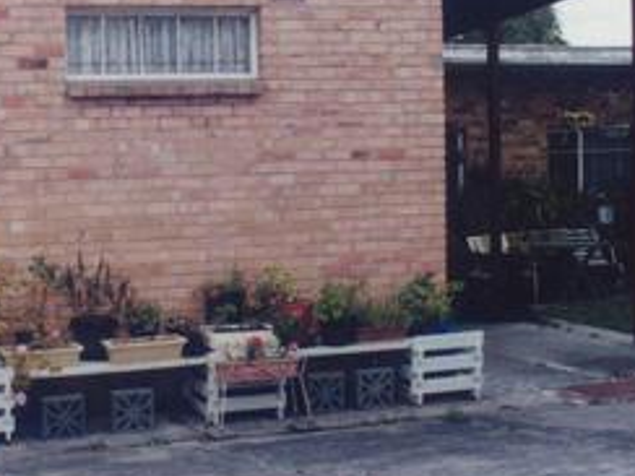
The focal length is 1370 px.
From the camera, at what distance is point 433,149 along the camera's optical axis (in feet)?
36.0

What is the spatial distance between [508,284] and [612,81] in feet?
13.3

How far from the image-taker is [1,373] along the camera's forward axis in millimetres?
9024

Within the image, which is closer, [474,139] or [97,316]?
[97,316]

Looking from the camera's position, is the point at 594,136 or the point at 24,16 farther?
the point at 594,136

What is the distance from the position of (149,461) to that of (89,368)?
94 centimetres

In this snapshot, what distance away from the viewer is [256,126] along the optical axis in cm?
1032

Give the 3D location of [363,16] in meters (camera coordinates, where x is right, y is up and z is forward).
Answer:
(0.34, 1.70, 10.63)

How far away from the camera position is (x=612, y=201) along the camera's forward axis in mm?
18114

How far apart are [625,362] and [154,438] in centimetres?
490

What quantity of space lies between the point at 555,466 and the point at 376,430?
1.62 meters

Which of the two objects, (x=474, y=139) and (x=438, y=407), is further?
(x=474, y=139)

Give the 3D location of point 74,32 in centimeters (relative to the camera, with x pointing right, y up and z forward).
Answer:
(-177, 150, 982)

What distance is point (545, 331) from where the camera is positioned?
1444cm

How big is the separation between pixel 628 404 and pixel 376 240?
2.27m

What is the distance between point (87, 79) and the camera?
32.2 ft

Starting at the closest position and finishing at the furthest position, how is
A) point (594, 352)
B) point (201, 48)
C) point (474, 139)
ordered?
point (201, 48) → point (594, 352) → point (474, 139)

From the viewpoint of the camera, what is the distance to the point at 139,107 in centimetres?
994

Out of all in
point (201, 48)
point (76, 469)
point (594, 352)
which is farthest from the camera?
point (594, 352)

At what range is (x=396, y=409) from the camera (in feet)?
34.1

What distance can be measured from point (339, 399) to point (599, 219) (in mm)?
8344

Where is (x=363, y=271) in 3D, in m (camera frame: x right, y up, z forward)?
(0.34, -0.26, 10.74)

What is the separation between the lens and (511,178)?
57.2 feet
